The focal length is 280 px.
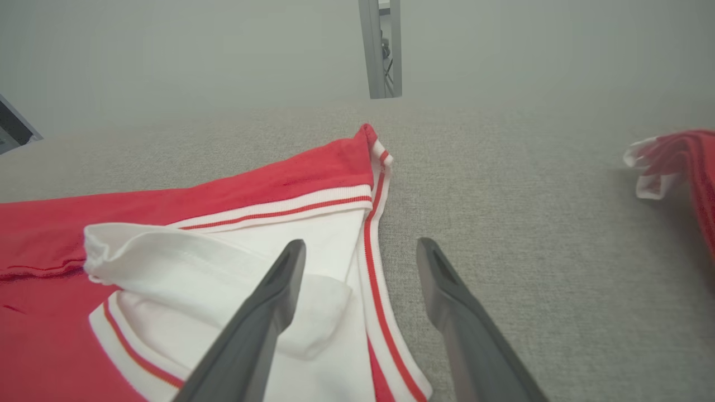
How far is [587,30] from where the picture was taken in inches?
18.17

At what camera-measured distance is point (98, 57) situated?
0.592m

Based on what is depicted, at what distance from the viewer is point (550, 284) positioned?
132mm

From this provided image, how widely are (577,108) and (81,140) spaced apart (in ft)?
1.986

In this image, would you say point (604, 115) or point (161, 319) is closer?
point (161, 319)

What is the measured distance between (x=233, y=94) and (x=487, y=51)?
539 mm

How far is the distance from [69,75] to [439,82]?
2.824 ft

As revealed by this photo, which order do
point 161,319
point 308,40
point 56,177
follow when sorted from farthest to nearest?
1. point 308,40
2. point 56,177
3. point 161,319

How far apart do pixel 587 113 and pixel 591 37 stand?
0.390 meters

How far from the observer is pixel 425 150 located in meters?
0.223

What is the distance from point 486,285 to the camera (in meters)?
0.136

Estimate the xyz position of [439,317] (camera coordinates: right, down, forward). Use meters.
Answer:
(0.026, 0.029, 0.085)

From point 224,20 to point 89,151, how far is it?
1.203 ft

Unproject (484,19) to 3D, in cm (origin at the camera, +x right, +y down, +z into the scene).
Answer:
(22.9, -36.4, 47.8)

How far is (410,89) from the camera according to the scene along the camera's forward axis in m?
0.578

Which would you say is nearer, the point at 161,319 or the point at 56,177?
the point at 161,319

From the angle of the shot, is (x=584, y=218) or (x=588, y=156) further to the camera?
(x=588, y=156)

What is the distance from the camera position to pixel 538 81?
0.529 metres

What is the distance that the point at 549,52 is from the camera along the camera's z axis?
1.619ft

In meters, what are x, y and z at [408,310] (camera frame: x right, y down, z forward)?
(0.025, 0.042, 0.133)

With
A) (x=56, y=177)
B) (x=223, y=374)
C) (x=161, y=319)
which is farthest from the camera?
(x=56, y=177)

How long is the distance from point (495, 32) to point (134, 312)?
2.106 feet

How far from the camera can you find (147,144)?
31.7 centimetres
